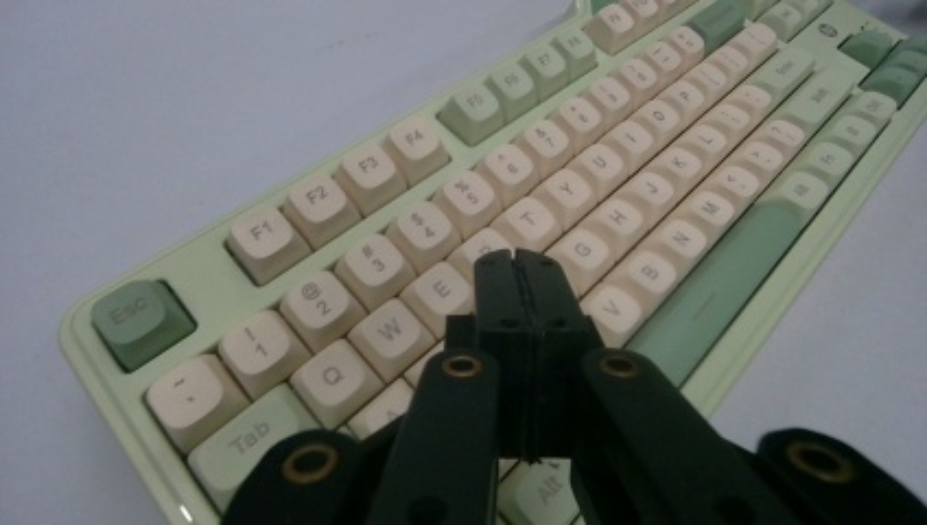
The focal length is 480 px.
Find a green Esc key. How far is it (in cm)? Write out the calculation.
Pixel: (143, 322)
Endpoints: (120, 288), (161, 350)
Size in pixels = √((161 − 120)² + (350 − 288)²) = 74 px
Actual size ≈ 1.9 cm
Distance = focal length × actual size / size in pixels = 480 × 1.9 / 74 = 12.3 cm
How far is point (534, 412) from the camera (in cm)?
7.6
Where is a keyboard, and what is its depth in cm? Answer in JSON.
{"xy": [667, 147], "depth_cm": 18.2}
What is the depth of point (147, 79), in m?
0.22
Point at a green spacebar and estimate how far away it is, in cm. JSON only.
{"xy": [681, 333], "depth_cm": 13.8}
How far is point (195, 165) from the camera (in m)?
0.20
